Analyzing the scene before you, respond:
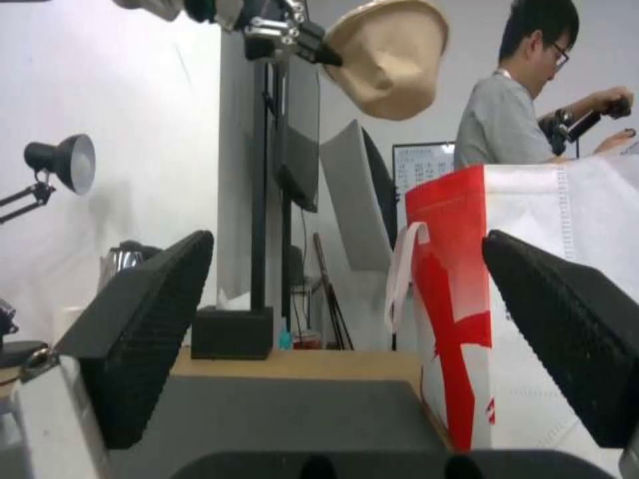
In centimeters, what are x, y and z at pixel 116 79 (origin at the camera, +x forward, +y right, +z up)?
(102.8, -66.0, 39.3)

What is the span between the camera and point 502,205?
368mm

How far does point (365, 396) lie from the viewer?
2.114 feet

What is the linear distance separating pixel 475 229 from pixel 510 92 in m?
0.881

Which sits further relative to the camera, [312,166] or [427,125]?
[427,125]

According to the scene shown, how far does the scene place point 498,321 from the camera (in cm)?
36.2

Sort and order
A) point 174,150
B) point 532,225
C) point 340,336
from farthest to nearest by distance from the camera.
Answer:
point 340,336, point 174,150, point 532,225

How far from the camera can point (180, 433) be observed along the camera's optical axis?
1.633 feet

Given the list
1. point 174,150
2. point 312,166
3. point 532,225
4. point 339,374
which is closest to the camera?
point 532,225

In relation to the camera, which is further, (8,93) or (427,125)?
(427,125)

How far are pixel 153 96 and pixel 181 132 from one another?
0.131m

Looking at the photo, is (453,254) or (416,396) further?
(416,396)

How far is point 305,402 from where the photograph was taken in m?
0.607

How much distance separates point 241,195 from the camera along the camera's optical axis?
3.836ft

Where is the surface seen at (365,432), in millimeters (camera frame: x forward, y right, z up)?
(512, 68, -226)

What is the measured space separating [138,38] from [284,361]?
895mm

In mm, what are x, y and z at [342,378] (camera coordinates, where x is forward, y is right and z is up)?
(733, 46, -231)

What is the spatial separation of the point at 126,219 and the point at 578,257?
110.7 cm

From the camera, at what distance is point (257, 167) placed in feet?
3.647

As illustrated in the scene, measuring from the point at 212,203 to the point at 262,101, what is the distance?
1.082ft

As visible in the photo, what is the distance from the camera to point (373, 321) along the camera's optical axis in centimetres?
313.1

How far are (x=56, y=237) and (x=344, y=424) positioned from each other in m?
1.034

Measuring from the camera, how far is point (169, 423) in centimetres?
52.5
